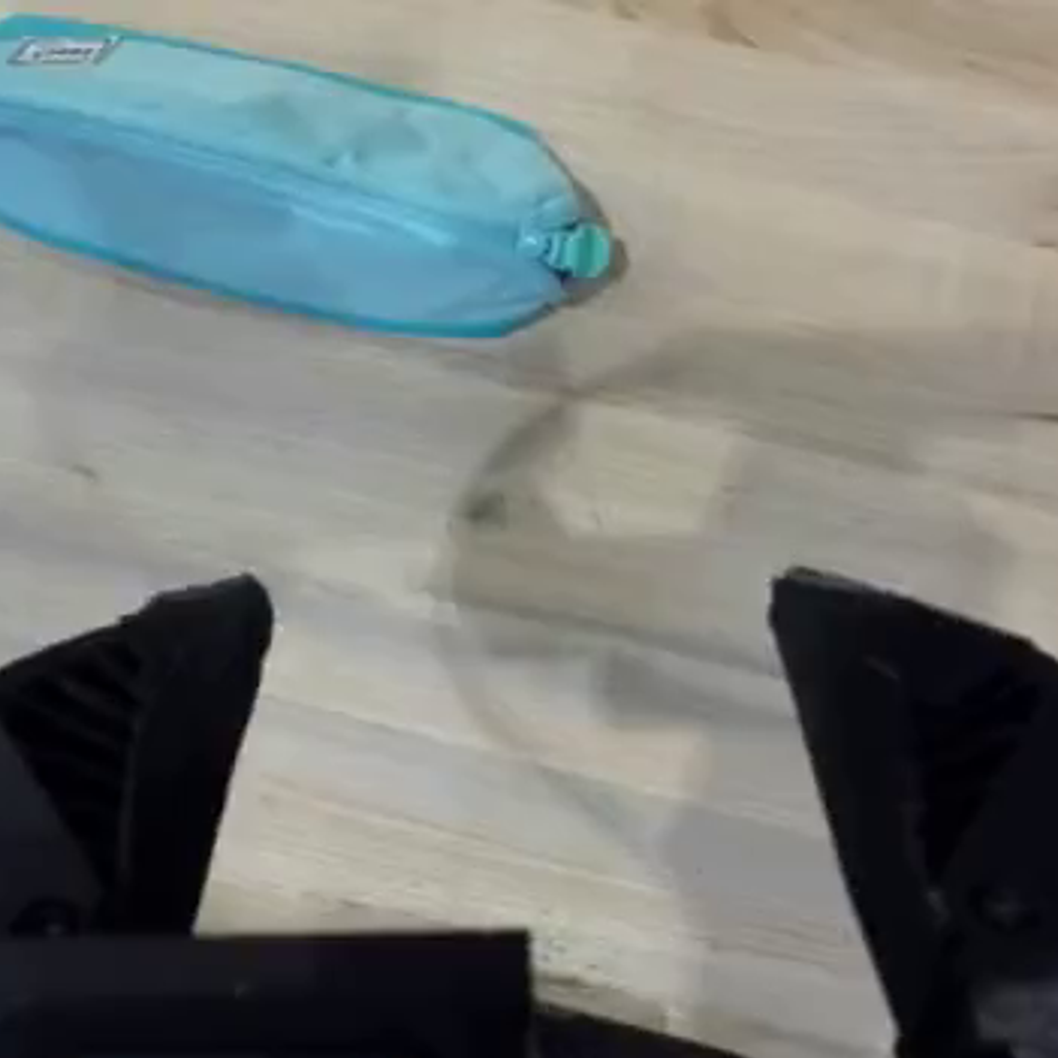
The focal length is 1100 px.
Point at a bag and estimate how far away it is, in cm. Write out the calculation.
Location: (245, 206)
Edge pixels: (208, 287), (262, 58)
Apparent size = √((262 − 208)² + (287 − 58)²) = 235 px
Actual size ≈ 7.9 cm
Distance from the camera = focal length × actual size / apparent size = 1100 × 7.9 / 235 = 37.0 cm
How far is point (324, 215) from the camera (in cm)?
33.8
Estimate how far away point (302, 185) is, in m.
0.334
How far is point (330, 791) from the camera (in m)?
0.446
